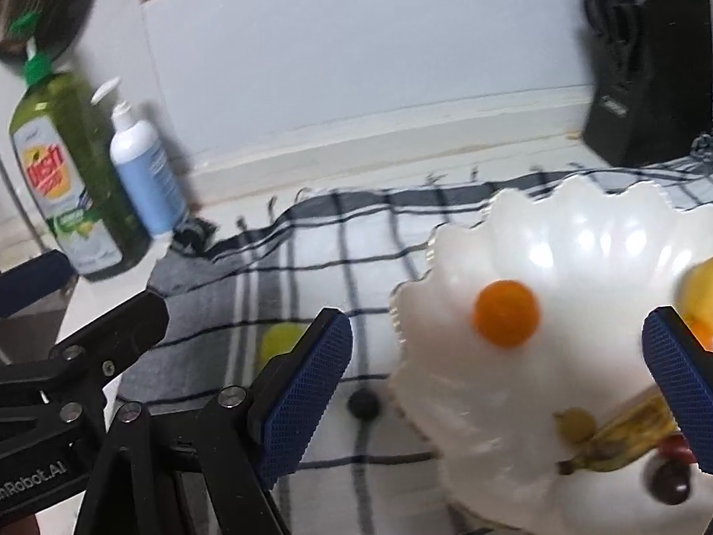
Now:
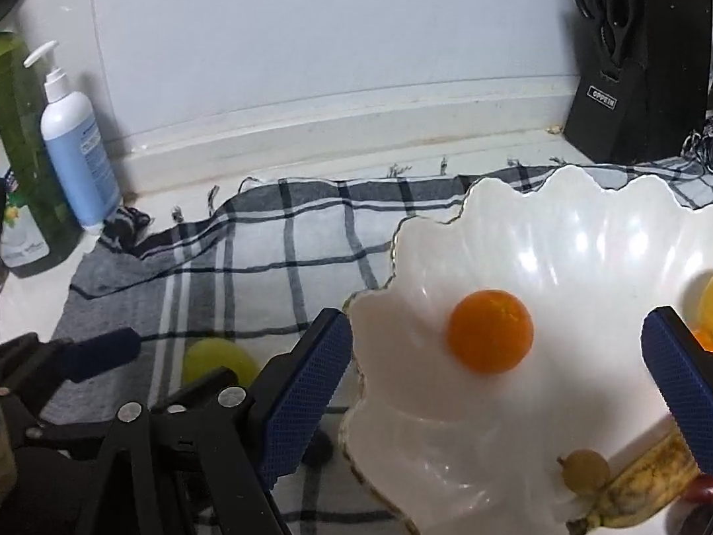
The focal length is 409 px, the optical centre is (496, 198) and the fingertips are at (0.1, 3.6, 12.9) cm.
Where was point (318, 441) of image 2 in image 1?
[367, 400]
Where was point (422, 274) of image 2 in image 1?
[453, 268]
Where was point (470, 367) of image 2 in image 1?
[489, 341]
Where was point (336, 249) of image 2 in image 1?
[383, 248]
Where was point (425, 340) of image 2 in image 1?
[454, 320]
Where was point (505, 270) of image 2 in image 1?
[521, 263]
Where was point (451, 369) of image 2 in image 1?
[474, 342]
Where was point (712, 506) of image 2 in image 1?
[682, 466]
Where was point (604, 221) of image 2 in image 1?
[607, 222]
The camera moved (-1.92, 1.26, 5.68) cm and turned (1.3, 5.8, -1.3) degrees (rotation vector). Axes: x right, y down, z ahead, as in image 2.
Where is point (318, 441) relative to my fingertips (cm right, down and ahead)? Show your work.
In image 1: (367, 400)
Lens distortion: too large to triangulate
Depth by eye: about 16.8 cm
Right of the camera: about -9.1 cm
Down from the camera: about 12.5 cm
From the fingertips = (right, down, depth) - fingertips = (-9.1, 12.5, 16.8) - (0.1, 3.6, 12.9) = (-9.2, 8.9, 3.9) cm
Would the fingertips close on that exact spot? no
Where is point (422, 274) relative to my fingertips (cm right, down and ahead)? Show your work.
In image 1: (453, 268)
Lens distortion: small
Without the rotation = (453, 268) rotated by (-1.3, -5.8, 1.3) degrees = (409, 277)
Parallax in x = 409 - 422 = -13 px
Pixels from centre = 409 - 496 = -87 px
Depth = (focal length * move right - pixels from centre * move ahead) / parallax = (409 * (-1.92) - (-87) * 5.68) / (-13) = (-785.28 - (-494.16)) / (-13) = -291.12 / (-13) = 22.4 cm
Right of the camera = (x - centre x) * depth / focal length = (422 - 496) * 22.4 / 409 = -4.1 cm
Down from the camera = (y - centre y) * depth / focal length = (274 - 198) * 22.4 / 409 = 4.2 cm
From the fingertips = (right, down, depth) - fingertips = (-4.1, 4.2, 22.4) - (0.1, 3.6, 12.9) = (-4.2, 0.6, 9.5) cm
Would the fingertips close on that exact spot? no
